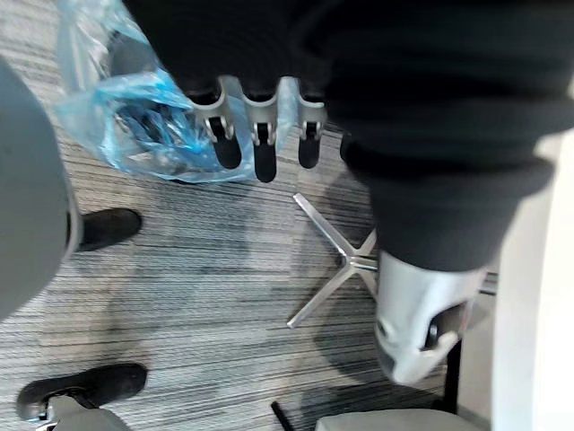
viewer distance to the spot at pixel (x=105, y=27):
289mm
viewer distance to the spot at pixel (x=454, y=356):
736mm
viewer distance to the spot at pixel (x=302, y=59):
60mm
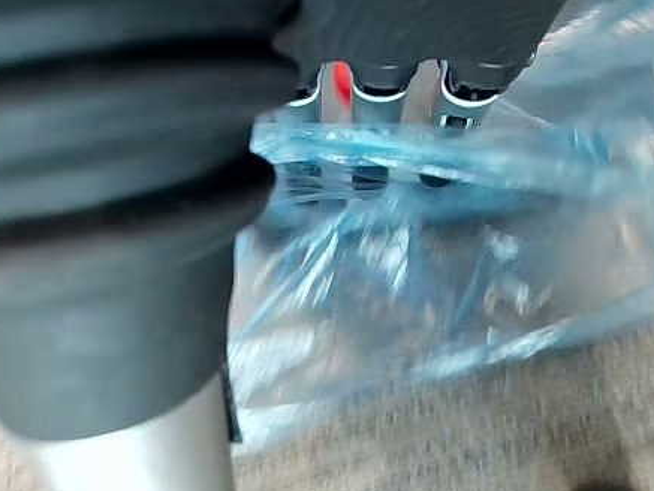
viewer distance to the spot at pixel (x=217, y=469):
72mm
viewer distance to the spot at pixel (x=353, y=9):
63mm
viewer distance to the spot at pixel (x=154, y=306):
54mm
